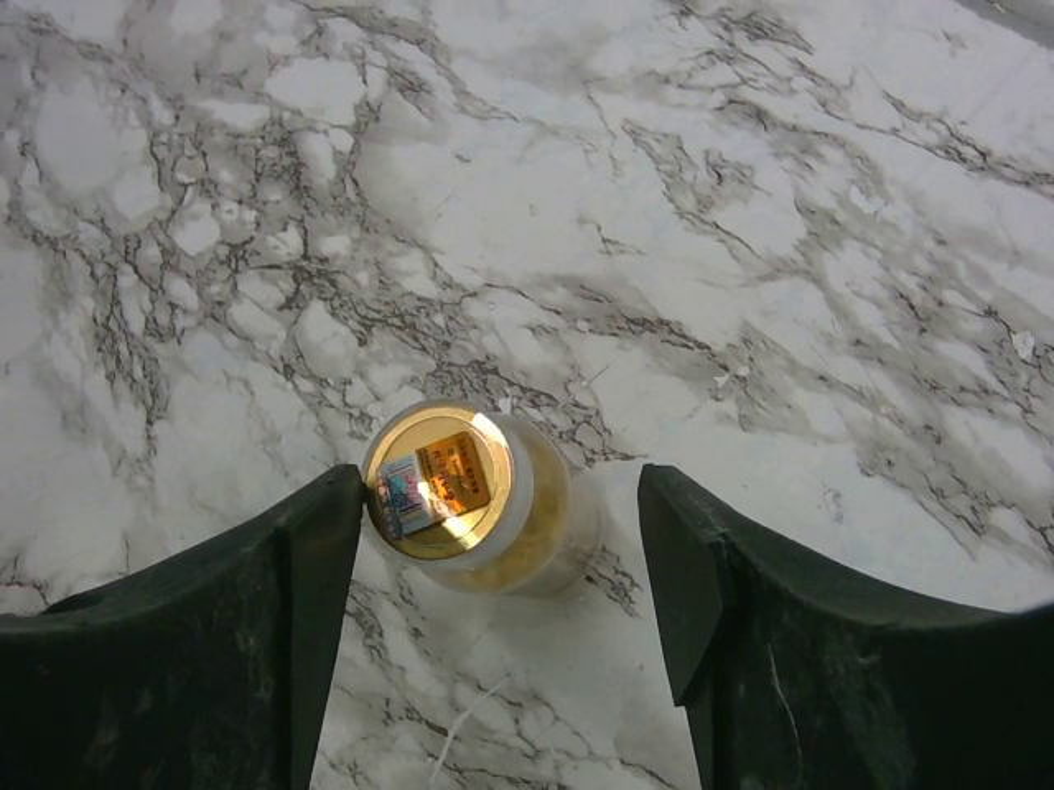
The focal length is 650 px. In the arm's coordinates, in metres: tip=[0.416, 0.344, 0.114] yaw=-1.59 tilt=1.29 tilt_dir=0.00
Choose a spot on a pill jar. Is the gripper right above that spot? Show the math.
Pill jar: at (478, 501)
Where the gripper would land: (500, 477)
Error right in the image: about -0.004 m
Error up in the image: about -0.007 m
Image right, in the arm's axes = (cos(yaw), sin(yaw)) = (cos(-1.59), sin(-1.59)) = (-0.019, -1.000)
Image up, in the arm's axes = (-sin(yaw), cos(yaw)) = (1.000, -0.019)
Move = error right * image right + error up * image up = -0.004 * (-0.019, -1.000) + (-0.007) * (1.000, -0.019) = (-0.007, 0.004) m
Goal = tip + move = (0.416, 0.344) + (-0.007, 0.004) = (0.409, 0.348) m
Distance to move = sqrt((-0.007)^2 + 0.004^2) = 0.008 m
Lined up (within 0.02 m)? 0.008 < 0.02, so yes
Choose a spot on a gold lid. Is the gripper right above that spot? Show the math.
Gold lid: at (433, 423)
Where the gripper would land: (500, 477)
Error right in the image: about -0.014 m
Error up in the image: about 0.012 m
Image right, in the arm's axes = (cos(yaw), sin(yaw)) = (cos(-1.59), sin(-1.59)) = (-0.019, -1.000)
Image up, in the arm's axes = (-sin(yaw), cos(yaw)) = (1.000, -0.019)
Move = error right * image right + error up * image up = -0.014 * (-0.019, -1.000) + 0.012 * (1.000, -0.019) = (0.012, 0.014) m
Goal = tip + move = (0.416, 0.344) + (0.012, 0.014) = (0.428, 0.358) m
Distance to move = sqrt(0.012^2 + 0.014^2) = 0.018 m
Lined up (within 0.02 m)? 0.018 < 0.02, so yes
